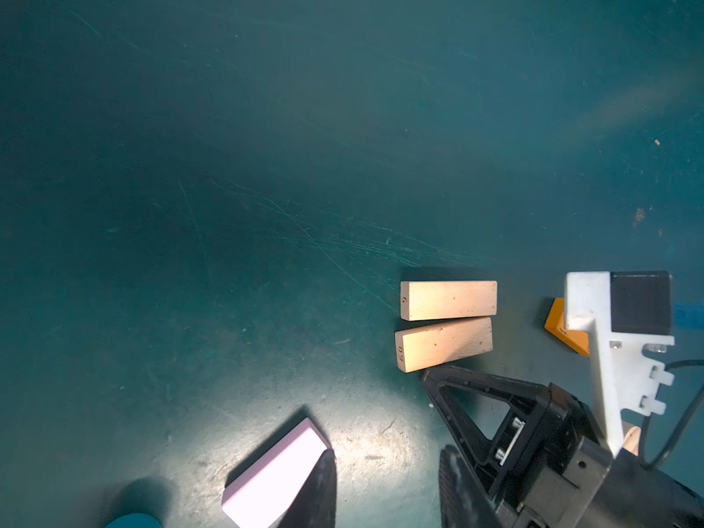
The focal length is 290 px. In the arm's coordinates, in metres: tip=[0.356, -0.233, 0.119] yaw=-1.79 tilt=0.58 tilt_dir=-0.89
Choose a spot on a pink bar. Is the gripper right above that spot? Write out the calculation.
Pink bar: at (260, 493)
Going straight down, the gripper lands at: (324, 364)
Gap right in the image ≈ -0.039 m
Gap up in the image ≈ -0.061 m
Image right, in the arm's axes = (cos(yaw), sin(yaw)) = (cos(-1.79), sin(-1.79)) = (-0.217, -0.976)
Image up, in the arm's axes = (-sin(yaw), cos(yaw)) = (0.976, -0.217)
Move = gap right · image right + gap up · image up = -0.039 · (-0.217, -0.976) + (-0.061) · (0.976, -0.217) = (-0.051, 0.051) m
New position = tip + move = (0.356, -0.233) + (-0.051, 0.051) = (0.305, -0.182) m
Distance to move = √((-0.051)² + 0.051²) = 0.072 m
Lined up (within 0.02 m)? 0.072 ≥ 0.02, so no
